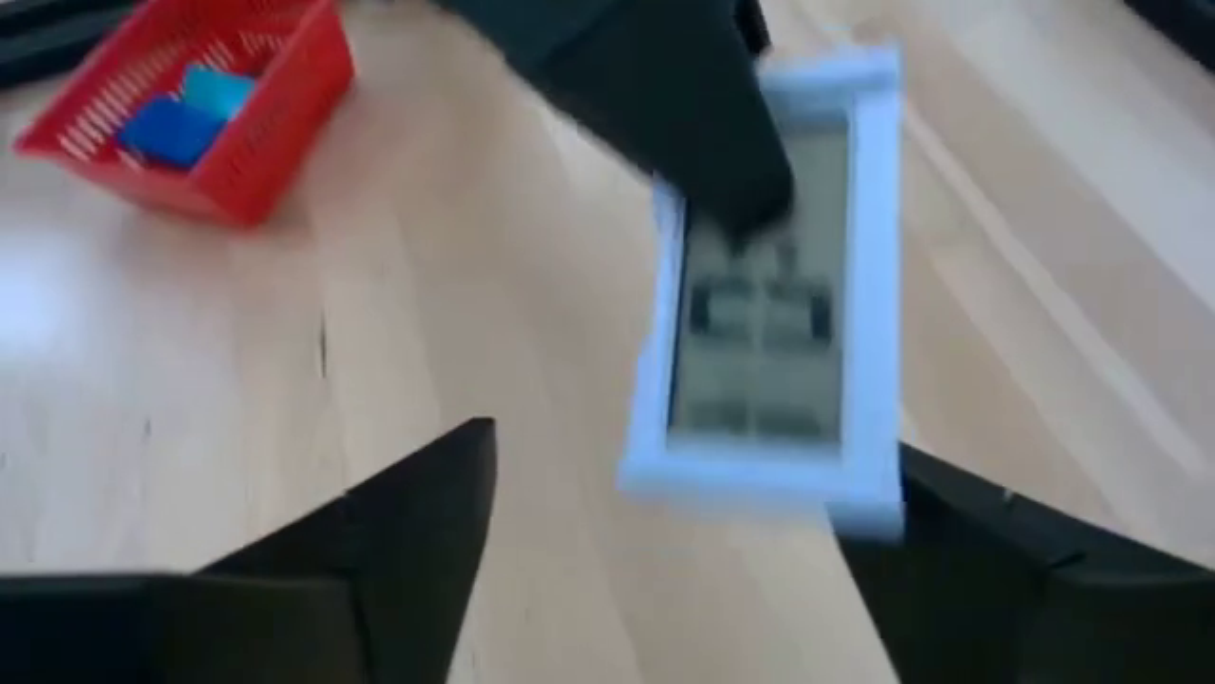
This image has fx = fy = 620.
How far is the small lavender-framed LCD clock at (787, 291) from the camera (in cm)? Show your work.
True size: about 3.5 cm
Opposite edges: (655, 291), (898, 291)
Size in the image = 898 - 655 = 243 px
Distance = focal length * true size / size in the image = 620 * 3.5 / 243 = 8.9 cm
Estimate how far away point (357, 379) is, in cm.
29.3
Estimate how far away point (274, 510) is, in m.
0.268
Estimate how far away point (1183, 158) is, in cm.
30.1
